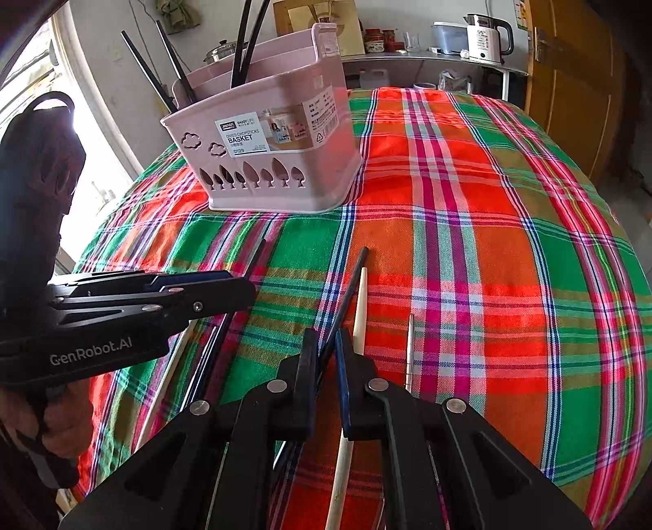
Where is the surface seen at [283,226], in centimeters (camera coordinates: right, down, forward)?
(-3.1, -3.6, 18.8)

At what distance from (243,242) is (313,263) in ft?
0.206

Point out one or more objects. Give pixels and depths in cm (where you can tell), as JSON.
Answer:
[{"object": "kettle", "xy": [486, 39]}, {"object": "pale wooden chopstick", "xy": [359, 310], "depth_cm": 13.3}, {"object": "pink divided chopstick basket", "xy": [277, 162], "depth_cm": 16.7}]

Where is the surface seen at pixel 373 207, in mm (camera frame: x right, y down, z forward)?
(36, -49, 178)

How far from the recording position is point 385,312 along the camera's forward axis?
5.15 inches

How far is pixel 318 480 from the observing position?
88 mm

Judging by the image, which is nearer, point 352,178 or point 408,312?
point 408,312

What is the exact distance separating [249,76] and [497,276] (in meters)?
0.228

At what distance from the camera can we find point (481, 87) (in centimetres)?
87.9

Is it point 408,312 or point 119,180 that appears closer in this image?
point 408,312

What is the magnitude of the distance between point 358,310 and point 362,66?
141.7 centimetres

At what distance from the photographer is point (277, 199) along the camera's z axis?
19.8cm

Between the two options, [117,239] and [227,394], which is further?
[117,239]

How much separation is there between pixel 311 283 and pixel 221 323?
6.4 centimetres

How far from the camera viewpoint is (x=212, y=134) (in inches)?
6.14

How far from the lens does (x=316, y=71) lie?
117 millimetres

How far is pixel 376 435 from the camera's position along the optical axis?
0.218 feet

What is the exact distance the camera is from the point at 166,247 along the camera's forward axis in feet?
0.699
